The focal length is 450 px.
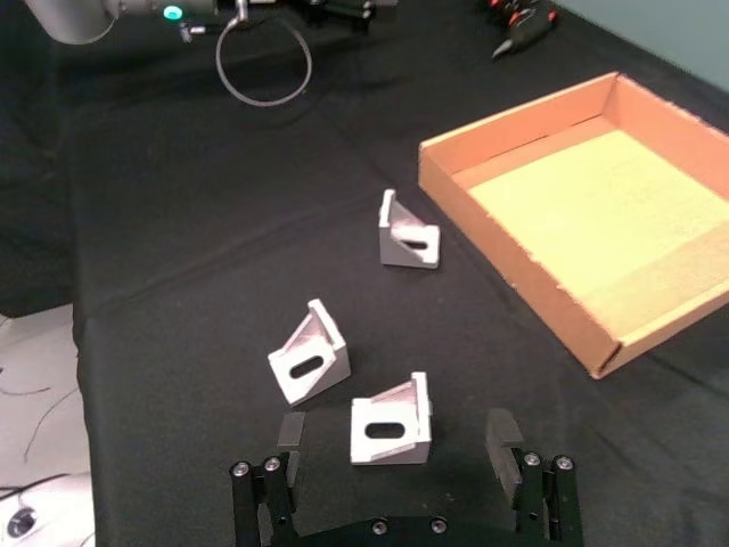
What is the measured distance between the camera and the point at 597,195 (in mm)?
353

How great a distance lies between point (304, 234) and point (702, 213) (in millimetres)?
302

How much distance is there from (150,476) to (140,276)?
14.5 centimetres

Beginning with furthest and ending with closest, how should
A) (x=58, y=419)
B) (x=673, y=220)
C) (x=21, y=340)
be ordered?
1. (x=21, y=340)
2. (x=58, y=419)
3. (x=673, y=220)

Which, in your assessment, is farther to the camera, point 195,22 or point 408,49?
point 408,49

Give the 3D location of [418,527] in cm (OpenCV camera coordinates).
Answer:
(1.3, 6.0, 10.6)

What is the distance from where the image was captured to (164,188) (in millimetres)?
383

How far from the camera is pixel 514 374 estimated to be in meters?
0.266

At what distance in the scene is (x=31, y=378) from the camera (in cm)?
115.9

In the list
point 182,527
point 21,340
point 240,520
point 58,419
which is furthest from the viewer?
point 21,340

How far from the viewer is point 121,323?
0.301 metres

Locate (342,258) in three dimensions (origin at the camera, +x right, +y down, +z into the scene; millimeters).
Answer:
(-15, -12, 327)

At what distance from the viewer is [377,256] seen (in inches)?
12.82

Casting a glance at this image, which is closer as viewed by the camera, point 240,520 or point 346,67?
point 240,520

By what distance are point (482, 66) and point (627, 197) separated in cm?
22.5

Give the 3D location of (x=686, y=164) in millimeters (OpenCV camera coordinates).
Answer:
(263, -89, 361)

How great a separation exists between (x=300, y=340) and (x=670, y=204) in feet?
0.984

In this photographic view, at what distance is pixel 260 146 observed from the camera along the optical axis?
0.413 metres

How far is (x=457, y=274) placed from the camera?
313mm

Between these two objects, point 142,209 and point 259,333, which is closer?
point 259,333

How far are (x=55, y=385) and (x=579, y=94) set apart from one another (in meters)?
1.319

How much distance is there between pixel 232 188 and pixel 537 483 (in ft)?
1.070

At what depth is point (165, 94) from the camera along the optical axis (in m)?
0.476
